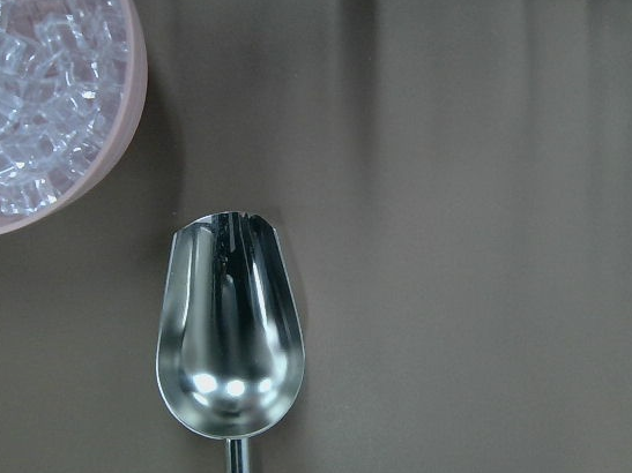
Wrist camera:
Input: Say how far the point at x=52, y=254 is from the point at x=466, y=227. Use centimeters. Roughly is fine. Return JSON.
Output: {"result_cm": 30}
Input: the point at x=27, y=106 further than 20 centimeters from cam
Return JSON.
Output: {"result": true}
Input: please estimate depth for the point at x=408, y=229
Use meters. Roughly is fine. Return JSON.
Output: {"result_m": 0.37}
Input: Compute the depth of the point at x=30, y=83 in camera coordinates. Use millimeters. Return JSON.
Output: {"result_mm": 329}
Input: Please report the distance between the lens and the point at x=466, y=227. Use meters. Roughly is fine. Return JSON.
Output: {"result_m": 0.37}
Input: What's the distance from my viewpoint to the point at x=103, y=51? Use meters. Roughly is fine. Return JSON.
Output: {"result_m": 0.32}
